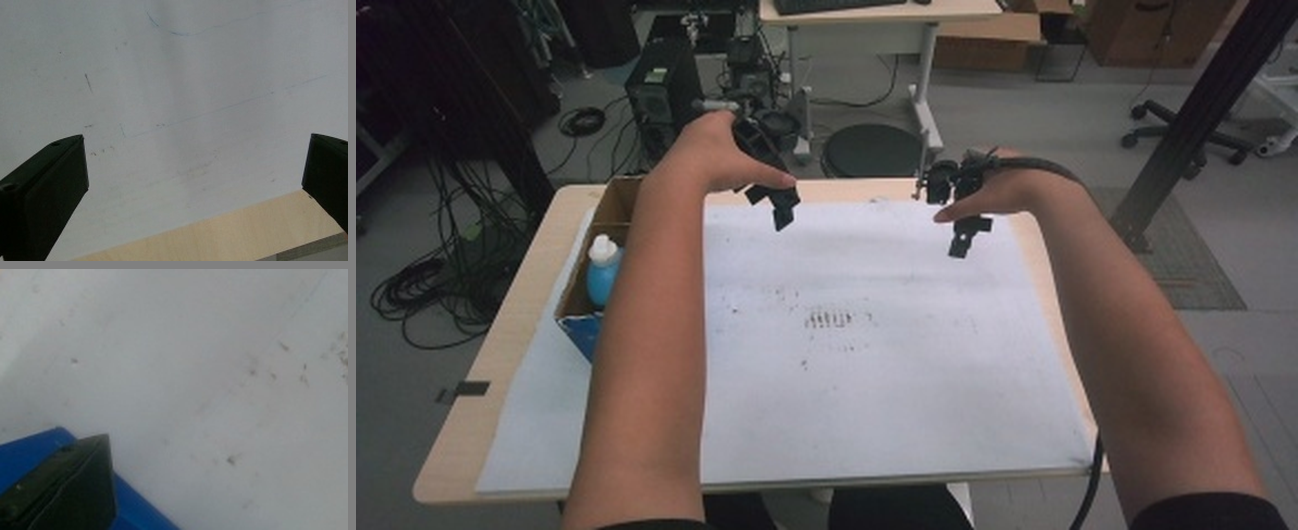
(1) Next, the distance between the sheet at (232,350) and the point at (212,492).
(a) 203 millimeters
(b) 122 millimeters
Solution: (b)
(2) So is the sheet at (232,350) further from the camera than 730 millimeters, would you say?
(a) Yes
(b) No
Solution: (b)
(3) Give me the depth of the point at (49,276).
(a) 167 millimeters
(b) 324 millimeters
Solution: (b)
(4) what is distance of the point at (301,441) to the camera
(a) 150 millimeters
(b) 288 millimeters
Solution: (b)
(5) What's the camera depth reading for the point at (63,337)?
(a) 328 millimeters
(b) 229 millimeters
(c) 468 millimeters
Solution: (a)
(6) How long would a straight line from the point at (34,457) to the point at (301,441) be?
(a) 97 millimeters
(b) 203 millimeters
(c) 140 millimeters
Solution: (b)
